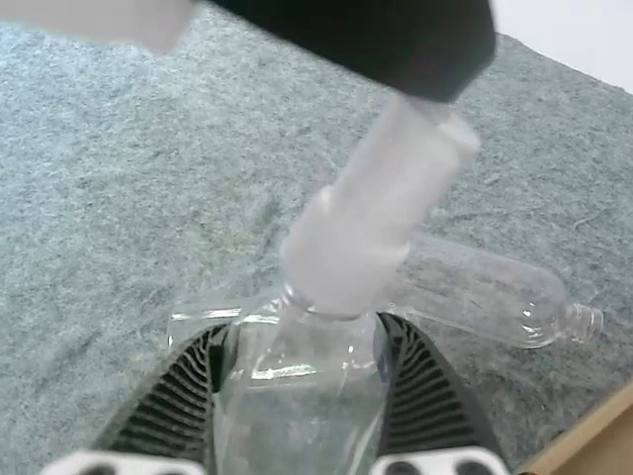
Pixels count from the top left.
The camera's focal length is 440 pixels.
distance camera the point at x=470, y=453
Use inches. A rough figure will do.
3 inches

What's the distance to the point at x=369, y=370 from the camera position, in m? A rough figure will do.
0.12 meters

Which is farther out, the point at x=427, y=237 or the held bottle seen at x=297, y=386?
the point at x=427, y=237

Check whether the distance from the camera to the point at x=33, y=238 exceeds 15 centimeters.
yes

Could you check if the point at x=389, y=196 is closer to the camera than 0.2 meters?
yes

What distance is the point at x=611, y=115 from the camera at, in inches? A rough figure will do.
13 inches

